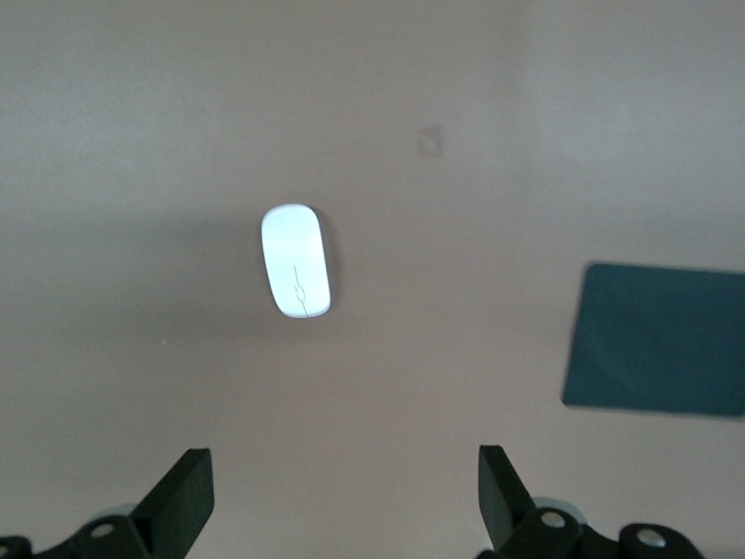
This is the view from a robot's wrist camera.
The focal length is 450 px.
How far ahead of the fingertips is the white mouse, measured along the gripper's pointing direction? In millimetres, please. 288
My camera shows the white mouse; should I move up or down in this frame to point straight at it? up
Could you tell me how far to the left or right the white mouse is from the fingers? In millimetres, please. Count right as positive. -73
